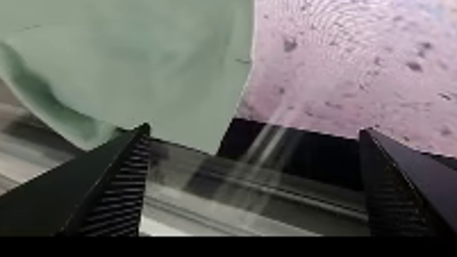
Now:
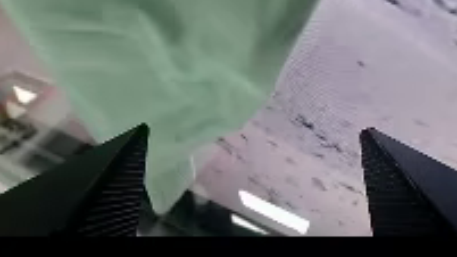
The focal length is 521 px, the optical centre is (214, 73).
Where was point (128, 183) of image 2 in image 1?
on the gripper
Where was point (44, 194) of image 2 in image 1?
on the gripper
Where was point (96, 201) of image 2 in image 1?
on the gripper
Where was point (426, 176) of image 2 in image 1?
on the gripper
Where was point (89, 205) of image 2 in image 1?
on the gripper
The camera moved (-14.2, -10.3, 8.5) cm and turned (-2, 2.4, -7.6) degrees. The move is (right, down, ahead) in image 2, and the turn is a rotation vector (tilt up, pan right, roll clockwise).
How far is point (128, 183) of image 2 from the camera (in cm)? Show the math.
Match in image 1: it moves with the camera, so can't triangulate
Depth ≈ 14.7 cm
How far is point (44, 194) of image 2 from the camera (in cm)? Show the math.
Match in image 1: it moves with the camera, so can't triangulate
Depth ≈ 12.0 cm
